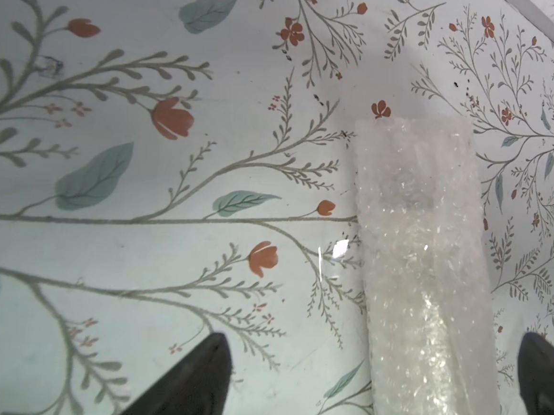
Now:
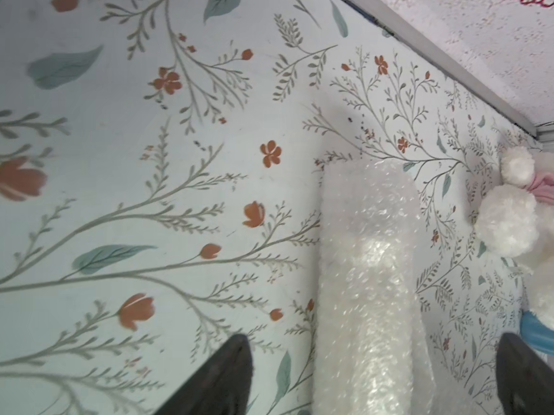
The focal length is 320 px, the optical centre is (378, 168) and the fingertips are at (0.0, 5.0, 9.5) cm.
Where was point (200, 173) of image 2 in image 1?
[319, 128]
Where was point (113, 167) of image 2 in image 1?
[246, 114]
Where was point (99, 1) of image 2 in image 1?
out of view
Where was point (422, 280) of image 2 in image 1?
[521, 266]
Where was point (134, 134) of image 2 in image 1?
[264, 83]
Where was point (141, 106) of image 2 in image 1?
[270, 56]
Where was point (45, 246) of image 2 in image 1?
[192, 184]
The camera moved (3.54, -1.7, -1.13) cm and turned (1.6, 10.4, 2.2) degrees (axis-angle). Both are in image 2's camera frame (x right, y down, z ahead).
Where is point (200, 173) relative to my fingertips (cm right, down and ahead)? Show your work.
Match in image 1: (319, 128)
Lens distortion: small
Corrected for the turn = (319, 128) rotated by (-1.6, -10.4, -2.2) degrees = (255, 139)
Parallax in x = 255 - 200 = 55 px
Pixels from centre = 255 - 378 = -123 px
Depth = (focal length * move right - pixels from centre * move ahead) / parallax = (320 * 3.54 - (-123) * (-1.13)) / 55 = (1132.8 - 138.99) / 55 = 993.81 / 55 = 18.1 cm
Right of the camera = (x - centre x) * depth / focal length = (200 - 378) * 18.1 / 320 = -10.1 cm
Down from the camera = (y - centre y) * depth / focal length = (173 - 168) * 18.1 / 320 = 0.3 cm
From the fingertips = (right, down, depth) - fingertips = (-10.1, 0.3, 18.1) - (0.0, 5.0, 9.5) = (-10.1, -4.7, 8.6) cm
Would closing now pinch that exact spot? no
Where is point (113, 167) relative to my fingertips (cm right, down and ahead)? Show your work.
Match in image 1: (246, 114)
Lens distortion: small
Corrected for the turn = (246, 114) rotated by (-1.6, -10.4, -2.2) degrees = (170, 125)
Parallax in x = 170 - 113 = 57 px
Pixels from centre = 170 - 378 = -208 px
Depth = (focal length * move right - pixels from centre * move ahead) / parallax = (320 * 3.54 - (-208) * (-1.13)) / 57 = (1132.8 - 235.04) / 57 = 897.76 / 57 = 15.8 cm
Right of the camera = (x - centre x) * depth / focal length = (113 - 378) * 15.8 / 320 = -13.1 cm
Down from the camera = (y - centre y) * depth / focal length = (167 - 168) * 15.8 / 320 = 0.0 cm
From the fingertips = (right, down, depth) - fingertips = (-13.1, 0.0, 15.8) - (0.0, 5.0, 9.5) = (-13.1, -5.0, 6.3) cm
Would closing now pinch that exact spot? no
